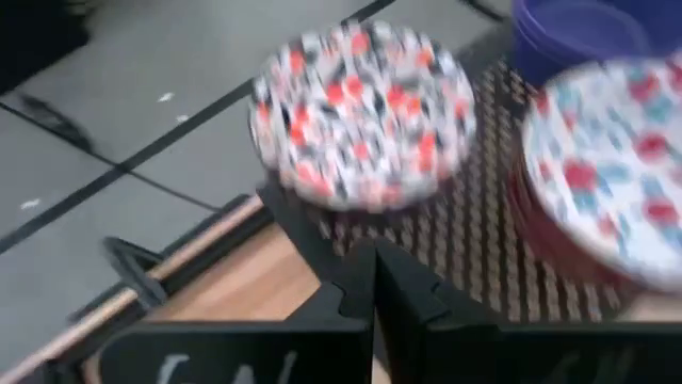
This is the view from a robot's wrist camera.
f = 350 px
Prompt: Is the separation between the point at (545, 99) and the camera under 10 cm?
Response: nope

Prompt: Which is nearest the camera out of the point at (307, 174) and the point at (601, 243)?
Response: point at (601, 243)

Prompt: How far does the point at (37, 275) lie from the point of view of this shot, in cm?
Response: 132.4

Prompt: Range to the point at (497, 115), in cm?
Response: 27.0

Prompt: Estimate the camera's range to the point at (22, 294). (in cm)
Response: 129.7

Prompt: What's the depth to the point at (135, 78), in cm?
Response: 175.9

